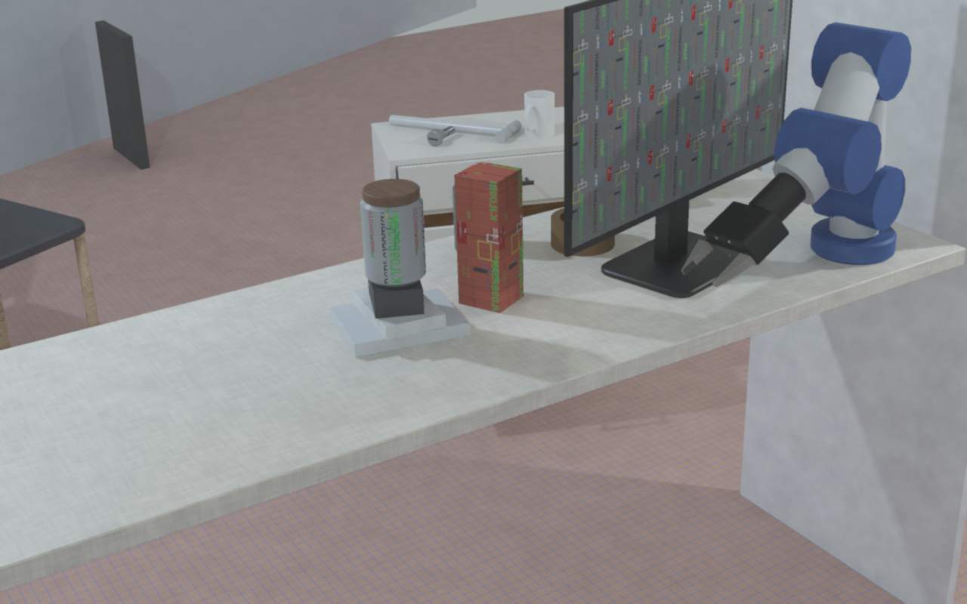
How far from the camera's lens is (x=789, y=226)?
2.230 meters

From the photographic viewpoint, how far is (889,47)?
6.288 ft

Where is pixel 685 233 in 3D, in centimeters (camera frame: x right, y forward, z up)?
(31.9, 208.8, 10.8)

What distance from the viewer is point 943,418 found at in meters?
2.350

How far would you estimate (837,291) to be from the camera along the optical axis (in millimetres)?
1989

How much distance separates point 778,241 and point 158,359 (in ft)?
2.841

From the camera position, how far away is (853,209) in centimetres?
204.7

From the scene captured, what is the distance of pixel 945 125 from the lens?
218.9cm

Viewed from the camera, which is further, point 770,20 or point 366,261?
point 770,20

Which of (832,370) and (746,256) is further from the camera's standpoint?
(832,370)

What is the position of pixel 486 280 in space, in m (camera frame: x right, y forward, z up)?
(0.004, 1.933, 0.031)

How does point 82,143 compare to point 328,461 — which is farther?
point 82,143

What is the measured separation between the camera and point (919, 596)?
2.509m

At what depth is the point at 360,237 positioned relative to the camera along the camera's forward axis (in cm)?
434.8

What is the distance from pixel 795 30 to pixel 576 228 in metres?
0.826

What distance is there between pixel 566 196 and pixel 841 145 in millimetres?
375

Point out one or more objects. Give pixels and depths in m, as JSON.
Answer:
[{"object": "jar", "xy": [393, 232], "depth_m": 1.800}]

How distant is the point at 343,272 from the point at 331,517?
928 mm
